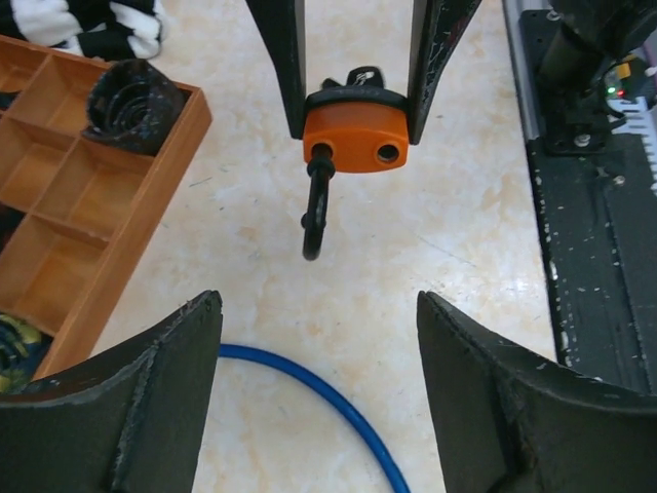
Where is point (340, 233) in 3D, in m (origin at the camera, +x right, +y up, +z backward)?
(0.011, 0.012, -0.426)

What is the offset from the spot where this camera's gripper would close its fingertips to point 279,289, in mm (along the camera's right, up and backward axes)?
(-41, -19, -255)

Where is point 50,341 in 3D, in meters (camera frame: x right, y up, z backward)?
(-0.220, -0.075, -0.343)

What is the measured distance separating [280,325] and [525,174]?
0.285m

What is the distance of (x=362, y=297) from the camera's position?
40.2cm

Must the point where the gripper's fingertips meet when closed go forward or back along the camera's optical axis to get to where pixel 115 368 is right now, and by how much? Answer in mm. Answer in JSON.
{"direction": "back", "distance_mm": 65}

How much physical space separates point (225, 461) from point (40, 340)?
17.2 centimetres

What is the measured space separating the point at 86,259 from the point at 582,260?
46.2cm

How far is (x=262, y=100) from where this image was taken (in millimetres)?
487

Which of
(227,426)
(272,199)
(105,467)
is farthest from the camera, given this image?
(272,199)

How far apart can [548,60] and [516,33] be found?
0.263 feet

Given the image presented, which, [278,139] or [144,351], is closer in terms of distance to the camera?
[144,351]

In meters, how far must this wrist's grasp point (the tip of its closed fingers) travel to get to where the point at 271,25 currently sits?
0.098

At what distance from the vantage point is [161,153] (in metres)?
0.402

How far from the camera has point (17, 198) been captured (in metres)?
0.437

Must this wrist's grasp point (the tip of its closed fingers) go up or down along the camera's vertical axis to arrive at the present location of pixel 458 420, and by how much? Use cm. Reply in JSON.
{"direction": "down", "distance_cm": 2.1}

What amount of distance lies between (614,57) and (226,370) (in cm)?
43.9

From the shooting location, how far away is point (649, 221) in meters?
0.422

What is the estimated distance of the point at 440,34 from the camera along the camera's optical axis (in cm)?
15.4

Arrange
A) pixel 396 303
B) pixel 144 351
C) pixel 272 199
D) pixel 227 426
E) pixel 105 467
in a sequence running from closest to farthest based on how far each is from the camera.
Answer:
pixel 105 467 → pixel 144 351 → pixel 227 426 → pixel 396 303 → pixel 272 199

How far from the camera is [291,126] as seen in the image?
192mm

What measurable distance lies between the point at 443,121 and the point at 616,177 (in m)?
0.175

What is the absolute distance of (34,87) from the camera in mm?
445

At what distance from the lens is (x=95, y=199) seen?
1.433 ft

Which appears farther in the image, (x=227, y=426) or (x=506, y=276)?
(x=506, y=276)

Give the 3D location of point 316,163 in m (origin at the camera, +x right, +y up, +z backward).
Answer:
(-0.004, 0.030, -0.163)

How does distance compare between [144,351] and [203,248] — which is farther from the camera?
[203,248]
